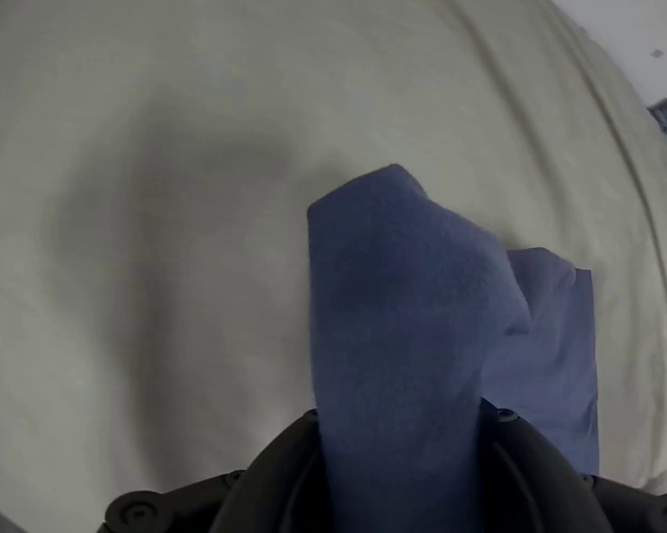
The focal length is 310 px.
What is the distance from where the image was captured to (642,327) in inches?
9.39

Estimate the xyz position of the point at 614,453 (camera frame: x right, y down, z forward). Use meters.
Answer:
(0.276, 0.204, 0.187)

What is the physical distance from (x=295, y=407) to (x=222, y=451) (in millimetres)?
38

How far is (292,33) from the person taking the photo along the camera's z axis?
0.16 m

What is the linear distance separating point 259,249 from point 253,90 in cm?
8.6

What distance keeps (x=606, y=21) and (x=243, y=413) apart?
124.4cm

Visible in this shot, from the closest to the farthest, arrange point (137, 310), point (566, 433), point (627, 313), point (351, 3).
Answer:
point (137, 310), point (566, 433), point (351, 3), point (627, 313)

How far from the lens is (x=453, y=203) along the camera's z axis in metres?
0.17

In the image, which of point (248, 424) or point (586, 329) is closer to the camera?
point (248, 424)

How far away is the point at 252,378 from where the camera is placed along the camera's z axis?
0.12 metres

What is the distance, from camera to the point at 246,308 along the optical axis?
128mm

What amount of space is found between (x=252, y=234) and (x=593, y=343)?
0.27 metres

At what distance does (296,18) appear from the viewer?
6.37 inches

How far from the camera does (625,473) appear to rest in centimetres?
19.2

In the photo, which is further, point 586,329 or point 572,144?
point 572,144

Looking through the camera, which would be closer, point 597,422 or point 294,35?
point 294,35

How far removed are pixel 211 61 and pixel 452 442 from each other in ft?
0.66

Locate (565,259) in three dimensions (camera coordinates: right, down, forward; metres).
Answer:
(0.178, -0.005, 0.193)

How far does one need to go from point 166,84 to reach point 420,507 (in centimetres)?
20.4

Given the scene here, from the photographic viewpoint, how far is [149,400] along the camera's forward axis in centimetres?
10.9

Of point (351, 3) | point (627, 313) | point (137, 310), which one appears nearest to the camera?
point (137, 310)

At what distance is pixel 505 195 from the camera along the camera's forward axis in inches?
7.34

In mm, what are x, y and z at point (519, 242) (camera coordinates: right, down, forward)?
(125, -17, 182)
